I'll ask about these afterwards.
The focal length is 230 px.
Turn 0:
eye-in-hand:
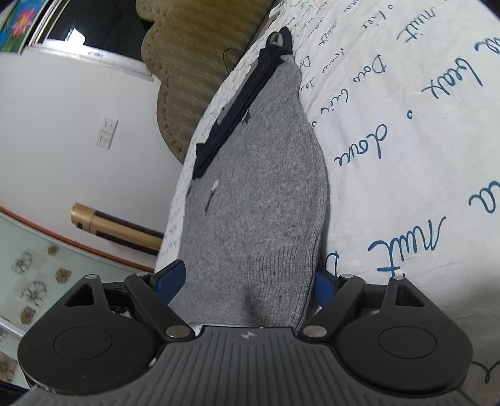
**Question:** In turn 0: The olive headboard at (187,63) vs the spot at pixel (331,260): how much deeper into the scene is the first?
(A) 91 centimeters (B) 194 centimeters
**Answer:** (A) 91 centimeters

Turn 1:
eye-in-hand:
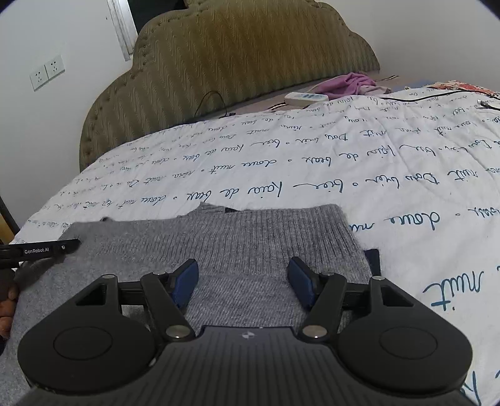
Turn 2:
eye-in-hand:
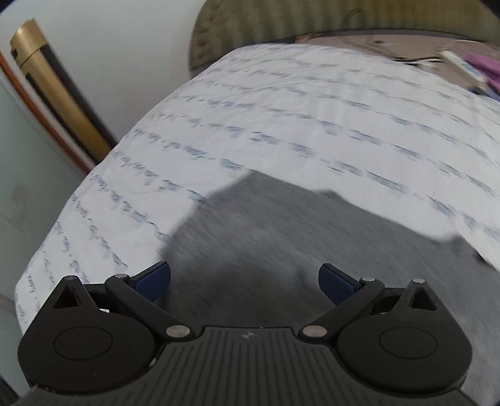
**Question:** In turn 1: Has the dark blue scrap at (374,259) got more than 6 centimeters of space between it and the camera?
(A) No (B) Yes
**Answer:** (B) Yes

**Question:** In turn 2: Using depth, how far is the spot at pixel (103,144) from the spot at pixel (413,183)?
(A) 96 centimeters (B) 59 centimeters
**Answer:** (A) 96 centimeters

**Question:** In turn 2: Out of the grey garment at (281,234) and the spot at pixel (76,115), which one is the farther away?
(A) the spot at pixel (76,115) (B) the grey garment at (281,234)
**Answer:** (A) the spot at pixel (76,115)

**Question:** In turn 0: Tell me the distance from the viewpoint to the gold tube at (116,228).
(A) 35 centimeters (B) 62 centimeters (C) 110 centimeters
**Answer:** (C) 110 centimeters

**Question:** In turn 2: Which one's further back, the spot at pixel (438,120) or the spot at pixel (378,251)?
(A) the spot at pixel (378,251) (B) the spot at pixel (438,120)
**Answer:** (B) the spot at pixel (438,120)

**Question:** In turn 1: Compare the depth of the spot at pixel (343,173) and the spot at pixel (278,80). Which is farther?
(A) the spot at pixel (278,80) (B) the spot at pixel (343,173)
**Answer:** (A) the spot at pixel (278,80)

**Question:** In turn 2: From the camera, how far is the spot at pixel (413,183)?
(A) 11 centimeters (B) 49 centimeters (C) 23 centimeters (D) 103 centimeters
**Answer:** (C) 23 centimeters

